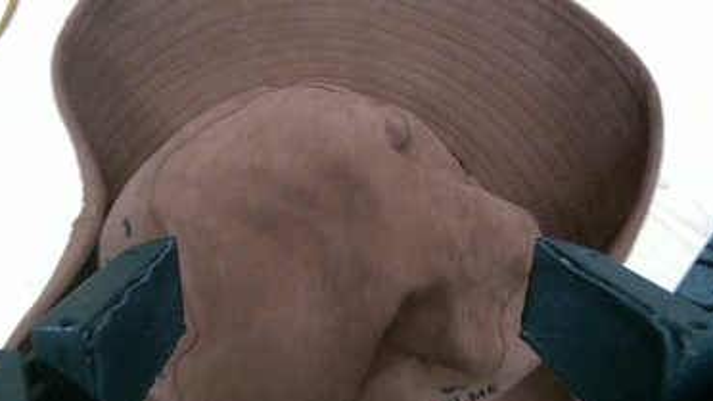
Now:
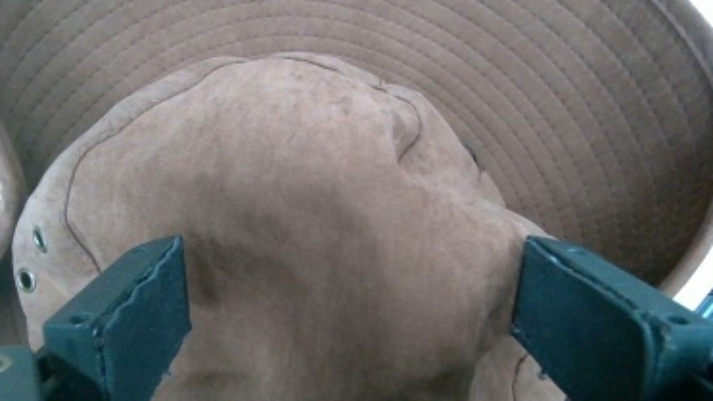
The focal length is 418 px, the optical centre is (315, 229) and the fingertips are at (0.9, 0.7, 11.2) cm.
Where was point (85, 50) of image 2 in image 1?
[146, 97]
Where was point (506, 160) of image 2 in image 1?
[489, 165]
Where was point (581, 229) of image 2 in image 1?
[558, 217]
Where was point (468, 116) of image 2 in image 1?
[454, 131]
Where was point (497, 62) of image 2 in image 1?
[473, 87]
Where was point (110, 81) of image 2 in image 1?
[164, 120]
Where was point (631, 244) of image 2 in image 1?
[598, 224]
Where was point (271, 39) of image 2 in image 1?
[289, 80]
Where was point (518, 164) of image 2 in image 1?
[499, 167]
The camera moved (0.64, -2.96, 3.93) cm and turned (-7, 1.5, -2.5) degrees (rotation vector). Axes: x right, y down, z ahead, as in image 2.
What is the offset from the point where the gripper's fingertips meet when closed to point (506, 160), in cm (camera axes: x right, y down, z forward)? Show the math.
In image 1: (489, 165)
Lens distortion: small
Corrected for the turn = (489, 165) rotated by (7, -1.5, 2.5) degrees = (484, 120)
Parallax in y = 120 - 160 = -40 px
Pixels from centre = 120 - 229 = -109 px
Depth = (focal length * move down - pixels from centre * move ahead) / parallax = (418 * (-2.96) - (-109) * 3.93) / (-40) = (-1237.28 - (-428.37)) / (-40) = -808.91 / (-40) = 20.2 cm
Right of the camera = (x - centre x) * depth / focal length = (506 - 315) * 20.2 / 418 = 9.2 cm
Down from the camera = (y - centre y) * depth / focal length = (160 - 229) * 20.2 / 418 = -3.3 cm
Offset = (right, down, depth) - fingertips = (9.2, -3.3, 20.2) - (0.9, 0.7, 11.2) = (8.3, -4.0, 9.0) cm
Between the fingers? no
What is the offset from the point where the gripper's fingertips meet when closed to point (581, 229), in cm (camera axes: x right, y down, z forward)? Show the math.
In image 1: (558, 217)
Lens distortion: small
Corrected for the turn = (558, 217) rotated by (7, -1.5, 2.5) degrees = (547, 176)
Parallax in y = 176 - 229 = -53 px
Pixels from centre = 176 - 229 = -53 px
Depth = (focal length * move down - pixels from centre * move ahead) / parallax = (418 * (-2.96) - (-53) * 3.93) / (-53) = (-1237.28 - (-208.29)) / (-53) = -1028.99 / (-53) = 19.4 cm
Right of the camera ≈ 12.5 cm
Down from the camera ≈ 0.0 cm
Offset = (right, down, depth) - fingertips = (12.5, 0.0, 19.4) - (0.9, 0.7, 11.2) = (11.6, -0.7, 8.2) cm
Between the fingers? no
